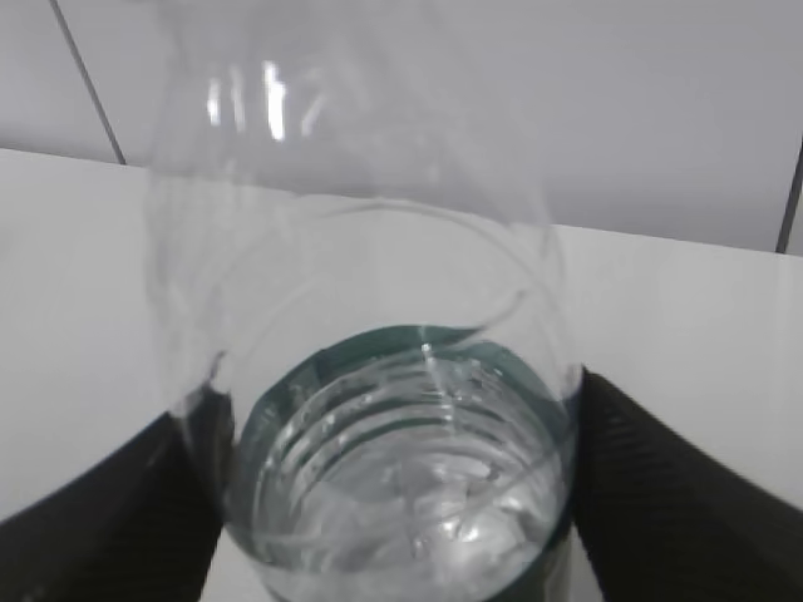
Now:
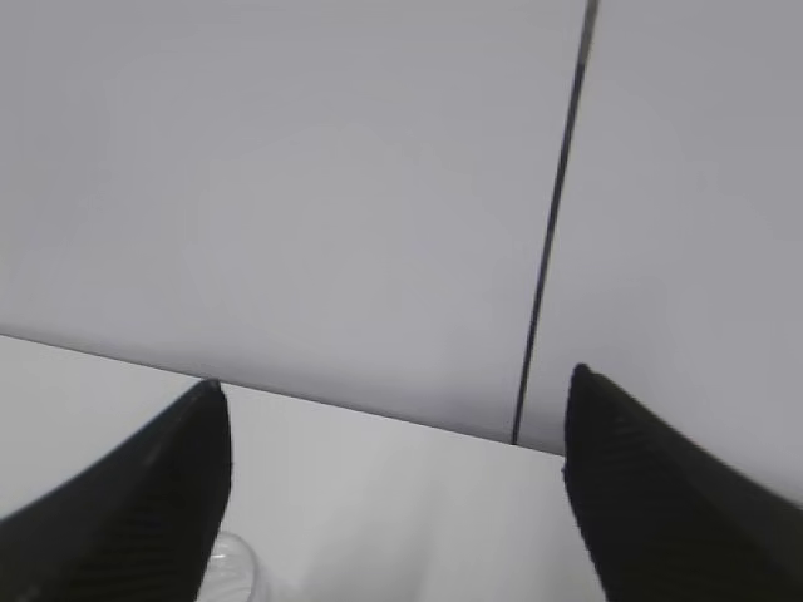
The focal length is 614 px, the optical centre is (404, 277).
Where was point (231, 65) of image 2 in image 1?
out of view
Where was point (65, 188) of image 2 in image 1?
out of view
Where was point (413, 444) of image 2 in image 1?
[611, 253]
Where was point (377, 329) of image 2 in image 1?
[561, 86]
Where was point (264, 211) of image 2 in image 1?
out of view
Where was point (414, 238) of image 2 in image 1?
out of view
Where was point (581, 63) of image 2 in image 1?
out of view
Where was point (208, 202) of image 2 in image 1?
out of view
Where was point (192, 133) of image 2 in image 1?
out of view
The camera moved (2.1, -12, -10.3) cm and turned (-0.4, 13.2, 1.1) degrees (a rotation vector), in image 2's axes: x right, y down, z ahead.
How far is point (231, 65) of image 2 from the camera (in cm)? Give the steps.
In image 1: out of view, so can't triangulate
Depth by eye ≈ 29.6 cm
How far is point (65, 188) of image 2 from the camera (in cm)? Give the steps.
In image 1: out of view, so can't triangulate
Depth by eye ≈ 37.6 cm
